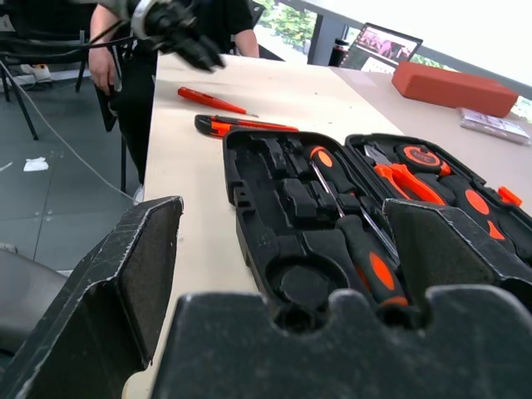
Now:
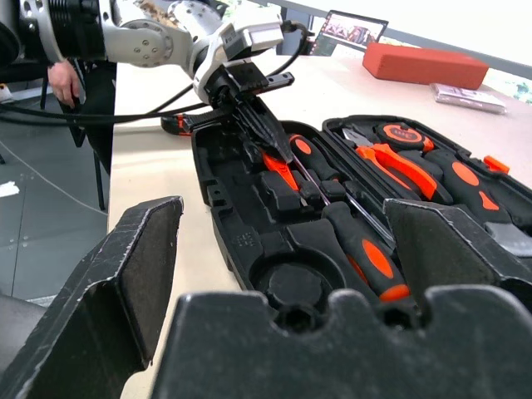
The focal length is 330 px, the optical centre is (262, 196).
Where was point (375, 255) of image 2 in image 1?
[380, 268]
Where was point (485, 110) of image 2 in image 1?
[509, 140]
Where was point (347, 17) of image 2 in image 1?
[381, 32]
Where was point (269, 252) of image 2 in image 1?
[285, 253]
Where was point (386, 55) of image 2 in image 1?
[416, 75]
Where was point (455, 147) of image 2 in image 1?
[471, 175]
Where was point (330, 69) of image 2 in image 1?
[358, 83]
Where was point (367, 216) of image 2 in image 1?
[378, 231]
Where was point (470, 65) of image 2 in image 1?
[498, 92]
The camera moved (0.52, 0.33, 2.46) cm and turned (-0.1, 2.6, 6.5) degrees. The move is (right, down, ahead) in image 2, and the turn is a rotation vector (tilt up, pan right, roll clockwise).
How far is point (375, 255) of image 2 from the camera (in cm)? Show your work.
Same point in image 1: (380, 268)
Lens distortion: small
With the camera's turn undone = (380, 268) rotated by (0.1, -2.6, -6.5) degrees = (371, 254)
Parallax in x = 371 - 375 = -4 px, too small to triangulate
Depth ≈ 21.1 cm
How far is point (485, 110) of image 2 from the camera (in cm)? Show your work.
Same point in image 1: (509, 140)
Lens distortion: small
With the camera's turn undone = (509, 140) rotated by (0.1, -2.6, -6.5) degrees = (479, 115)
Parallax in x = 479 - 485 = -6 px, too small to triangulate
Depth ≈ 58.4 cm
